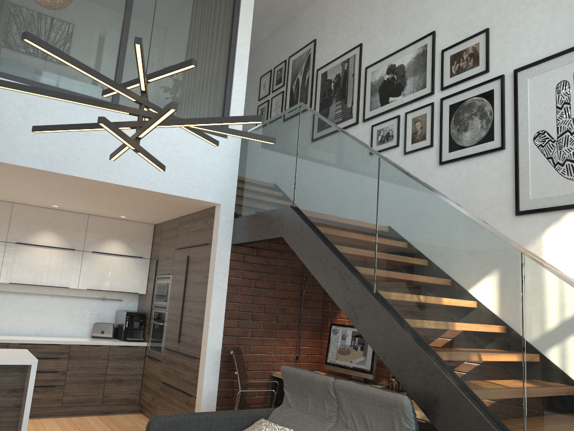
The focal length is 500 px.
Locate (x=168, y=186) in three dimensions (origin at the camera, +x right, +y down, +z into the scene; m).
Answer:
(-1.14, -0.28, 4.80)

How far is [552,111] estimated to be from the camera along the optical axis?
366 cm

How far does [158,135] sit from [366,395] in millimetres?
3129

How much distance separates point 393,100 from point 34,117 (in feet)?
11.1

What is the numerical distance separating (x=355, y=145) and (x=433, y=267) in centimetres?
120

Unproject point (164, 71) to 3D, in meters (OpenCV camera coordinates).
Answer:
(-0.49, -0.58, 2.00)

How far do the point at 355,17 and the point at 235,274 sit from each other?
11.2 ft

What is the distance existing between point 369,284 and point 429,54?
2643mm

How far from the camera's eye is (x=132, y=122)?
205 cm

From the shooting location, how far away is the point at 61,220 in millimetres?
6167

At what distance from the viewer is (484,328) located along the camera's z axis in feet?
8.43

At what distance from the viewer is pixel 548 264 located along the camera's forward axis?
2.33 metres

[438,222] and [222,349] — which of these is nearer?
[438,222]

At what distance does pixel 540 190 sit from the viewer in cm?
364

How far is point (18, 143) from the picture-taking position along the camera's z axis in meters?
4.13

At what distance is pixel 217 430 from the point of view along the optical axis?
11.2 ft

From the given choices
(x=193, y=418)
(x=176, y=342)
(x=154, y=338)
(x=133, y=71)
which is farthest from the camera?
(x=154, y=338)

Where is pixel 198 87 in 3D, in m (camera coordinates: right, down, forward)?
(-0.92, -1.33, 5.15)

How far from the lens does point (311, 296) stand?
5568 millimetres

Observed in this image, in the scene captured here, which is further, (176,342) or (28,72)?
(176,342)

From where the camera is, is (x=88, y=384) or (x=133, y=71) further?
(x=88, y=384)

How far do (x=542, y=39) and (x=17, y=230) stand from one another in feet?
18.9

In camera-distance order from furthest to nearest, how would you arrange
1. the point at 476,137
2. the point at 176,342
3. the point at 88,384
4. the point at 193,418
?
the point at 88,384 → the point at 176,342 → the point at 476,137 → the point at 193,418
